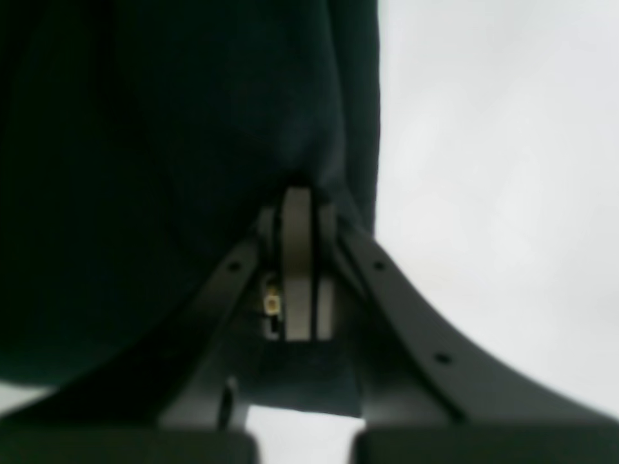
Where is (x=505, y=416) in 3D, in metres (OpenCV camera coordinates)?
(0.026, 0.024, 0.046)

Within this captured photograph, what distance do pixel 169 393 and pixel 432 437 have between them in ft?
0.118

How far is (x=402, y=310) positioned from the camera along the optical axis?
0.069m

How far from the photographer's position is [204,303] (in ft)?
0.240

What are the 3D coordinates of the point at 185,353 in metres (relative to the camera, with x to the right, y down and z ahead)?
(-0.021, 0.021, 0.060)

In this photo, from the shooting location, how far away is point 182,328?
0.216 ft

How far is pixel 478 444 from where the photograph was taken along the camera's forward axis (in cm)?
3.9

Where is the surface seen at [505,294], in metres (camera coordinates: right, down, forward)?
(0.104, 0.033, 0.187)

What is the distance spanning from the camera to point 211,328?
2.59 inches

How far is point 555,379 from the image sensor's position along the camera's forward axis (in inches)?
7.43

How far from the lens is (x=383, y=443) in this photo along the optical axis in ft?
0.129

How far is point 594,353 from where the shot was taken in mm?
185

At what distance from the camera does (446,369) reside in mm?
55
